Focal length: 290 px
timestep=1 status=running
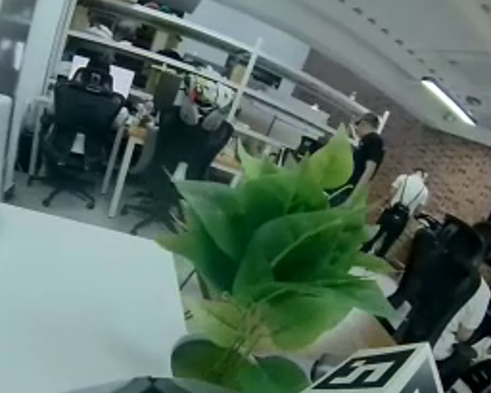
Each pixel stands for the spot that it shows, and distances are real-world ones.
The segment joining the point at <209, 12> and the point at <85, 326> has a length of 4.32 metres.
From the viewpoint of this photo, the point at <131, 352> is 0.34 metres away.
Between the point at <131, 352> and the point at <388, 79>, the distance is 5.22 metres.
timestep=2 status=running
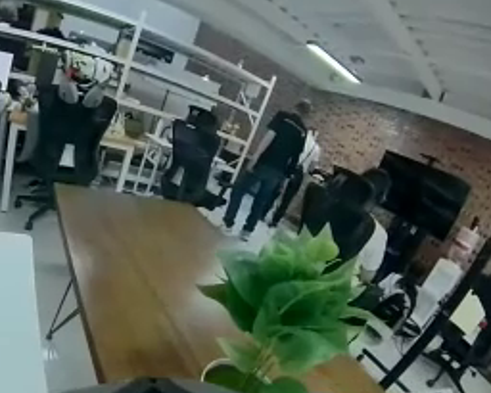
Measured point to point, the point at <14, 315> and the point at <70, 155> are 1.74 metres apart.
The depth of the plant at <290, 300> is 0.26 metres.
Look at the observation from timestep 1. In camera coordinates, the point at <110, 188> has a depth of 2.60 metres.
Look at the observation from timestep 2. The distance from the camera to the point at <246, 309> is 0.28 metres.
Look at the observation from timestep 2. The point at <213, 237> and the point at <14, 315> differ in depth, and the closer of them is the point at <14, 315>.
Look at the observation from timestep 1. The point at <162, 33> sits 3.09 metres from the camera.
